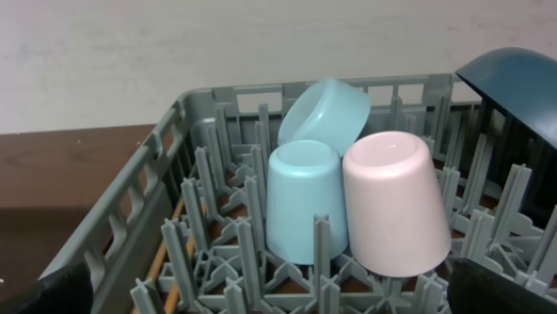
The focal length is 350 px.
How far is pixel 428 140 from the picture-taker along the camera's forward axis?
1.431 ft

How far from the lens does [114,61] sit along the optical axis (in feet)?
1.90

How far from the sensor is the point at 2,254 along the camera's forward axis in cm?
34.7

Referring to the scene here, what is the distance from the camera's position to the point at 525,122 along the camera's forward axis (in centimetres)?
24.6

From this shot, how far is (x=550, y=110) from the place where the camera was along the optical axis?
0.792 feet

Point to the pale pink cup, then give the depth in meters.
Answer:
[394,202], 0.218 meters

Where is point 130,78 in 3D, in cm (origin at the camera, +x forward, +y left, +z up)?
(59.3, 25.4, 13.5)

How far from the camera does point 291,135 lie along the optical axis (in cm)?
36.9

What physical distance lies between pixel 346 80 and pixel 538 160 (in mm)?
232

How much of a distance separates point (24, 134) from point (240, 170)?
47.8 centimetres

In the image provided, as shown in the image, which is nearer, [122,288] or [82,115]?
[122,288]

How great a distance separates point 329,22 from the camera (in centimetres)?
55.1

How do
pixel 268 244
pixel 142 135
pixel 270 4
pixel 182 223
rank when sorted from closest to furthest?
pixel 268 244 → pixel 182 223 → pixel 270 4 → pixel 142 135

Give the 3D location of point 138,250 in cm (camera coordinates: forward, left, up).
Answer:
(27.8, 11.5, -7.6)

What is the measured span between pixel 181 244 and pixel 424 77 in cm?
36.9

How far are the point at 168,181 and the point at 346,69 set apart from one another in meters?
0.36

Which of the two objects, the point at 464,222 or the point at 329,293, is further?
the point at 464,222

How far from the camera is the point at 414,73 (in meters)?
0.59
